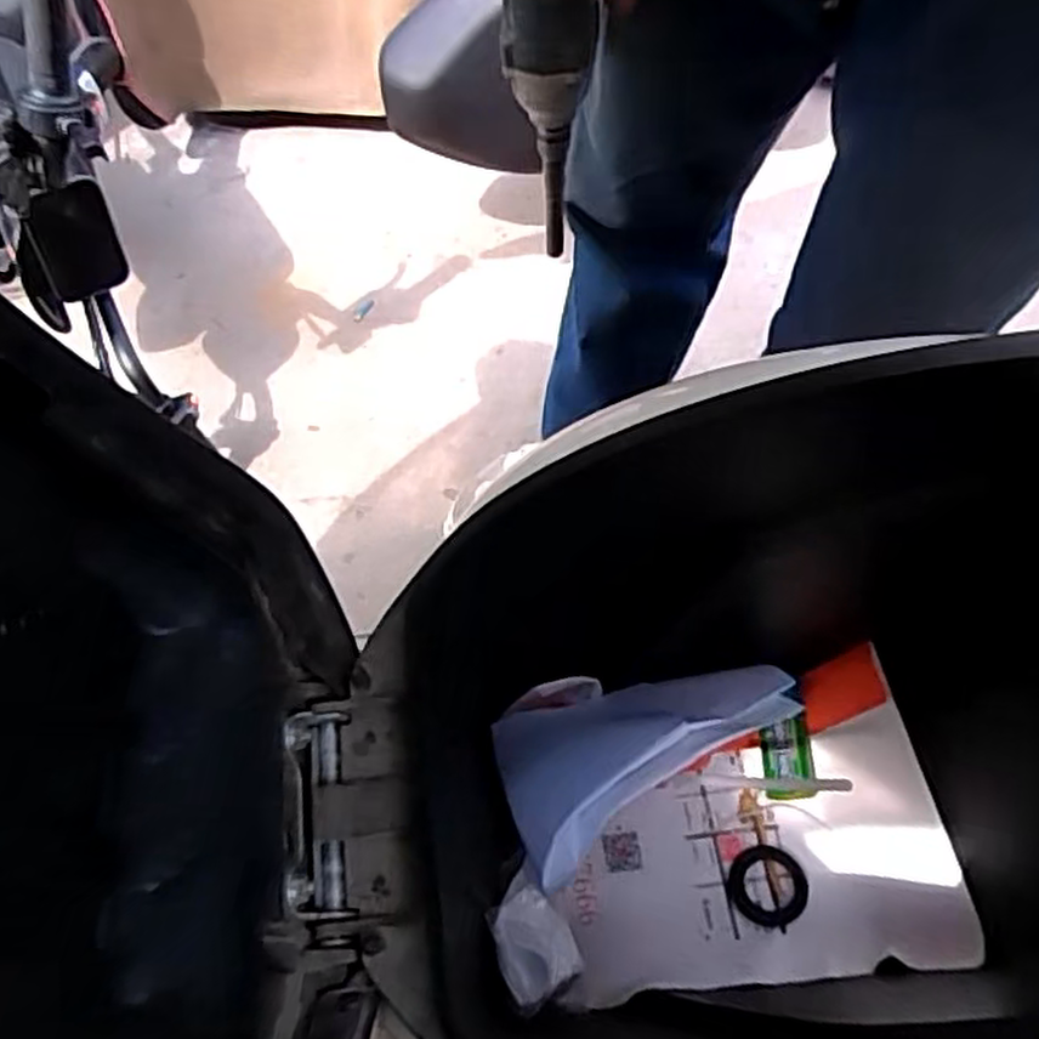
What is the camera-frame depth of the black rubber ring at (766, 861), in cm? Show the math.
Edge pixels: (766, 844), (766, 929)
True span across the view ≈ 5.4 cm
Apparent span = 929 - 844 = 85 px
Focal length ≈ 880 px
Distance from the camera = focal length · true span / apparent span = 880 · 5.4 / 85 = 55.9 cm
